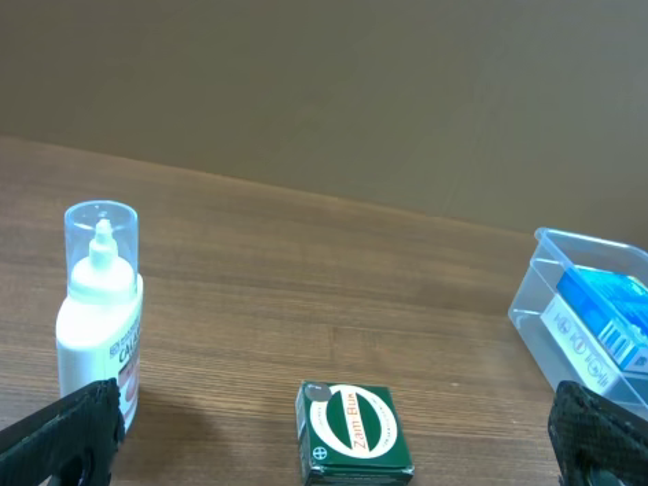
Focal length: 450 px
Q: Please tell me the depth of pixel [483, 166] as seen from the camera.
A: 618 millimetres
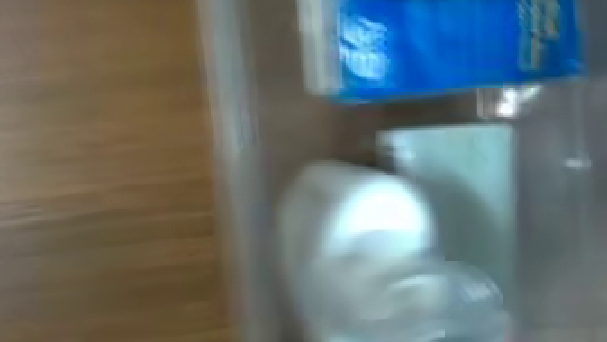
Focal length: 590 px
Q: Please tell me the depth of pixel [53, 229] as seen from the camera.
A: 248 millimetres
